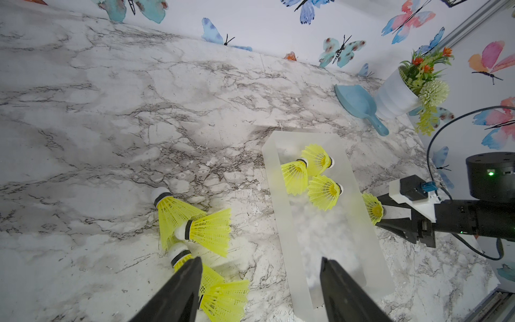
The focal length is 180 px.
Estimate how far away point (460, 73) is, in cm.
60.3
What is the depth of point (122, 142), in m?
0.283
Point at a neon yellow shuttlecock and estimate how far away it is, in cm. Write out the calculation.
Pixel: (324, 190)
Opposite edges: (315, 205), (330, 178)
Size in the image = sqrt((330 - 315)**2 + (205 - 178)**2) = 31 px
True size ~ 5.8 cm
Distance from the camera = focal length * true size / size in the image = 180 * 5.8 / 31 = 33.7 cm
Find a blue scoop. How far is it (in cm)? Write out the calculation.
Pixel: (356, 101)
Opposite edges: (341, 85), (388, 133)
Size in the image = sqrt((388 - 341)**2 + (133 - 85)**2) = 67 px
True size ~ 19.6 cm
Distance from the camera = focal length * true size / size in the image = 180 * 19.6 / 67 = 52.7 cm
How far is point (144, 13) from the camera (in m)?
0.365
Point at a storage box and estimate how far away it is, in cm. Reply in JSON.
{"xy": [335, 234], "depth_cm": 36.5}
